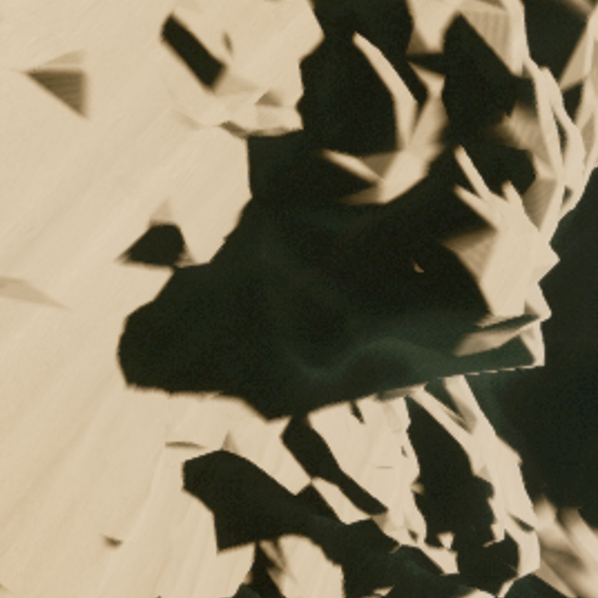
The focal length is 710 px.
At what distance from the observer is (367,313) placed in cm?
1199

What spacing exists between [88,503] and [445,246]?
5.93 meters

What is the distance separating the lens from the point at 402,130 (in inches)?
418

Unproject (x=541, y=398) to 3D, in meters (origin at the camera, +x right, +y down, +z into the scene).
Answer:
(8.56, 3.26, 26.23)

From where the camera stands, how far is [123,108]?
7.94m

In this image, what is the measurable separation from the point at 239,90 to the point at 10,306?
380 cm

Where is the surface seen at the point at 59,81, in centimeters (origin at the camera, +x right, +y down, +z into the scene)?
(-246, -224, 712)

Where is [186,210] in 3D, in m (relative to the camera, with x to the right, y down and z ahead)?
(-1.52, -1.24, 9.68)

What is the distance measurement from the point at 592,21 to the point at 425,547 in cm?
1327

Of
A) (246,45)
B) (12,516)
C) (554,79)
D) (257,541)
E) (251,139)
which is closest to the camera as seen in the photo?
(246,45)

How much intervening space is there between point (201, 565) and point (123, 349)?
615 centimetres

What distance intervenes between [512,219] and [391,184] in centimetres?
215

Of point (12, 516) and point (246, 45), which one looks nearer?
point (246, 45)

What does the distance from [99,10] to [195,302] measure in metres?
5.74

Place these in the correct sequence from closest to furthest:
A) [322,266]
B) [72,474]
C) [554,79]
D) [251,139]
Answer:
[72,474]
[251,139]
[322,266]
[554,79]

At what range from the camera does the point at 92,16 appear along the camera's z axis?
6.81m

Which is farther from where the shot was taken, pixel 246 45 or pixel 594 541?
pixel 594 541

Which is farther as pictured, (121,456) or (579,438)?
(579,438)

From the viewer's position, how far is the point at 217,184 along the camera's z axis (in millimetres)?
9870

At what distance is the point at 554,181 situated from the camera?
39.0 ft

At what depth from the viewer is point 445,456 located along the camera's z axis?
19.5m

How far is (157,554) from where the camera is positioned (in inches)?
513

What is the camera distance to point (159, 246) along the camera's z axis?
410 inches
